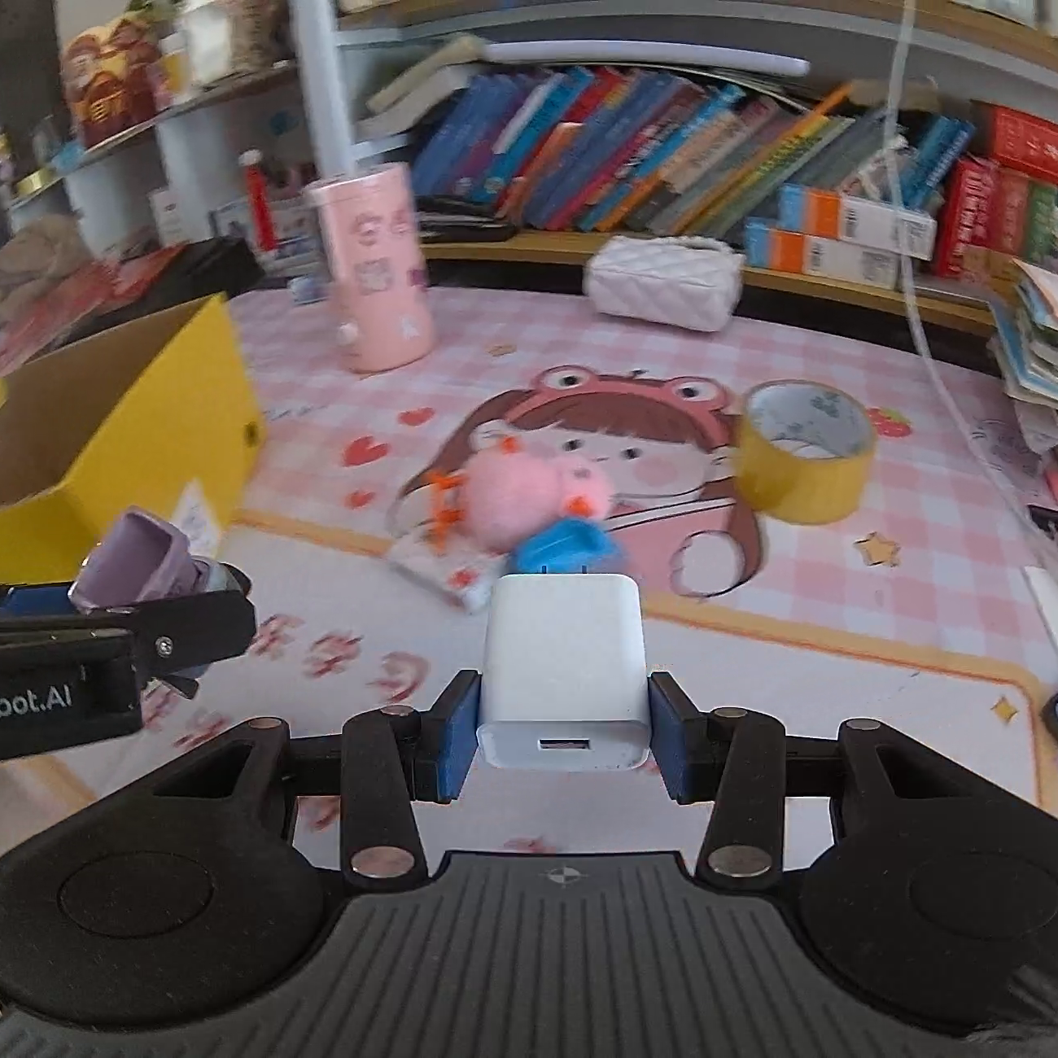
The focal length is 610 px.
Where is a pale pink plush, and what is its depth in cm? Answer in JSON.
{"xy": [516, 494], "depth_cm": 27.1}
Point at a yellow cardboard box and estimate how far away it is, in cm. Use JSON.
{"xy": [145, 413], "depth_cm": 24.5}
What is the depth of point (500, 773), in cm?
21.9
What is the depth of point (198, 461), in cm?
30.0
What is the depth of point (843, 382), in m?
0.416
